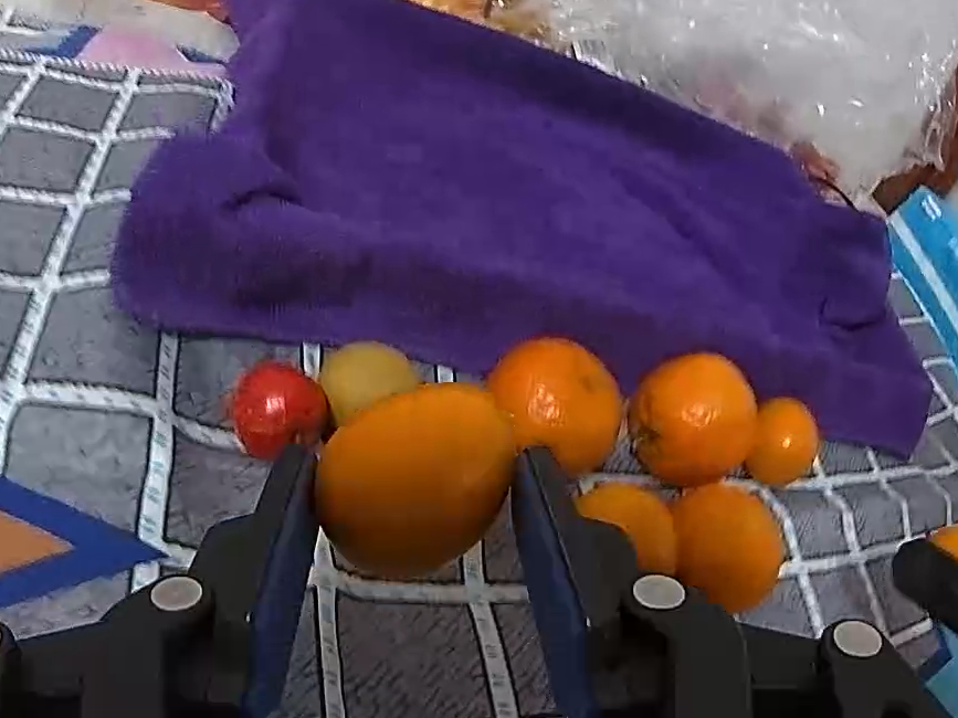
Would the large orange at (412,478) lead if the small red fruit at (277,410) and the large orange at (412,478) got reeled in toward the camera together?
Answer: yes
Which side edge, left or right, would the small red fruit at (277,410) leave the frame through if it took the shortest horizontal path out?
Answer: left
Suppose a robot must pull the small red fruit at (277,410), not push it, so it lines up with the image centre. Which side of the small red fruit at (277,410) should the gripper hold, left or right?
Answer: right
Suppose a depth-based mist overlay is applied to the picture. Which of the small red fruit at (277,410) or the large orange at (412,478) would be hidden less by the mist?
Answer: the large orange
